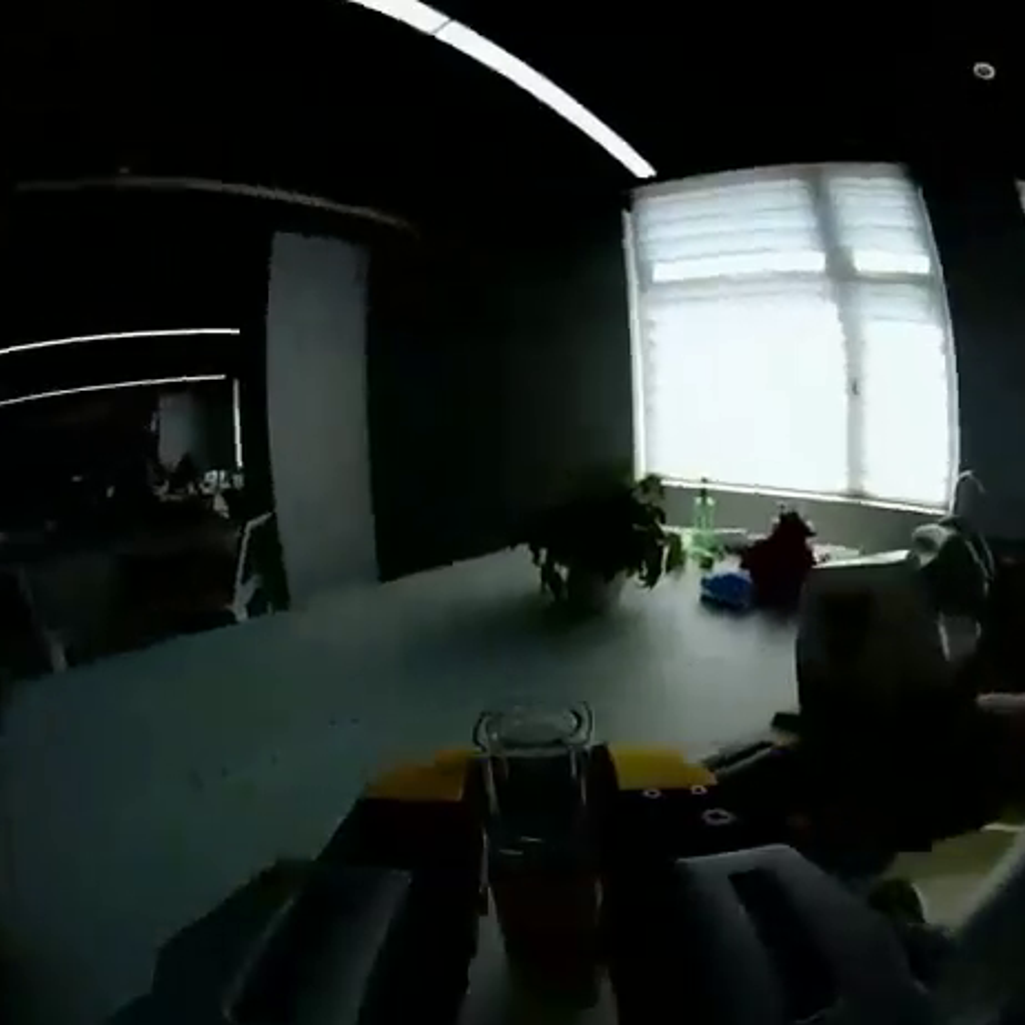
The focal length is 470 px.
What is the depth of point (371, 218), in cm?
254.0
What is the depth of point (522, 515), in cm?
312.2
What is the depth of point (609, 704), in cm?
70.3
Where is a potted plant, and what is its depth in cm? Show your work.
Position in the image: (606, 538)
Edges: (539, 573), (663, 520)
Apparent span = √((663 − 539)² + (573 − 520)²) = 135 px
Physical span ≈ 30.8 cm
Depth = focal length × physical span ÷ apparent span = 470 × 30.8 ÷ 135 = 107.2 cm
